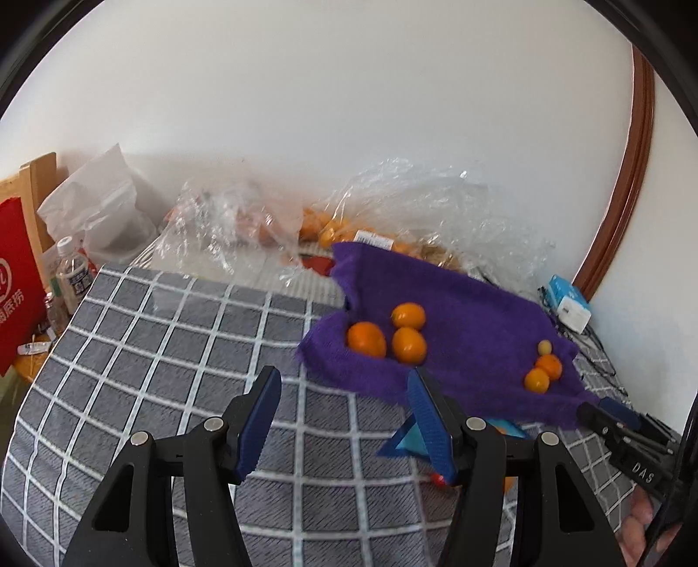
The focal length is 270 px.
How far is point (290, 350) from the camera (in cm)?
22.8
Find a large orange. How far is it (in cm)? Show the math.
Pixel: (364, 337)
Edges: (346, 334), (386, 342)
Apparent span = sqrt((386 - 346)**2 + (342 - 334)**2) = 41 px
Physical span ~ 3.5 cm
Depth = focal length * physical span / apparent span = 270 * 3.5 / 41 = 23.0 cm
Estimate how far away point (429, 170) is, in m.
0.345
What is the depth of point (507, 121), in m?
0.352
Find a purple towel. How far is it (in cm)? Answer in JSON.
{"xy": [483, 333], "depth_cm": 31.9}
